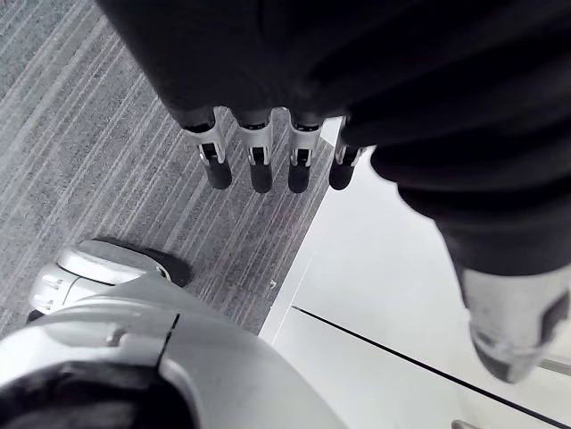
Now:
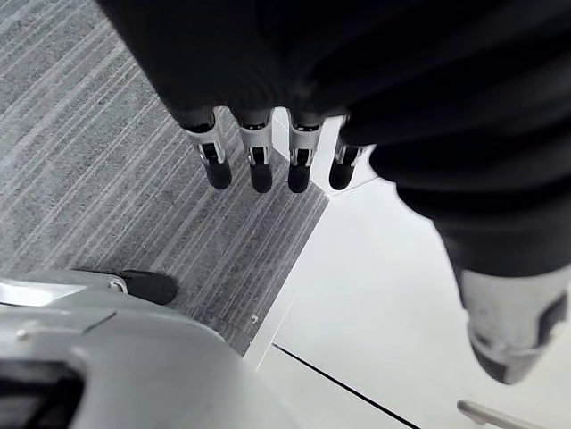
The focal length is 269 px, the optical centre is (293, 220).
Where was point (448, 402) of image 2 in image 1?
[470, 351]
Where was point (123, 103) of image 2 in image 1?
[119, 73]
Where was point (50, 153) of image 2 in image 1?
[55, 133]
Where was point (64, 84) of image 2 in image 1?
[58, 60]
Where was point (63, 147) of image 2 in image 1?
[67, 127]
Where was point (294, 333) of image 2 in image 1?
[312, 295]
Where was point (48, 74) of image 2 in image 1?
[41, 51]
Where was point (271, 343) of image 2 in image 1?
[291, 306]
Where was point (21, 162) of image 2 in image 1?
[29, 145]
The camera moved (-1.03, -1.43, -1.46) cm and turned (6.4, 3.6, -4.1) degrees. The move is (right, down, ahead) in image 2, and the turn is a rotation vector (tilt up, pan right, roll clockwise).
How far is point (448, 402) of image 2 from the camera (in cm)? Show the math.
In image 1: (470, 351)
Lens distortion: small
With the camera's turn undone = (470, 351) rotated by (-6.4, -3.6, 4.1) degrees = (446, 397)
Shift in y = 397 − 402 = -5 px, too small to triangulate
Estimated depth ≈ 24.4 cm
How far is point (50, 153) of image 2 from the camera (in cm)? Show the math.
In image 1: (55, 133)
Lens distortion: small
With the camera's turn undone = (55, 133) rotated by (-6.4, -3.6, 4.1) degrees = (38, 144)
Shift in x = 38 − 50 = -12 px
Pixels from centre = 38 − 293 = -255 px
Depth = (focal length × move right − pixels from centre × move ahead) / shift = (269 × (-1.03) − (-255) × (-1.46)) / (-12) = (-277.07 − 372.3) / (-12) = -649.37 / (-12) = 54.1 cm
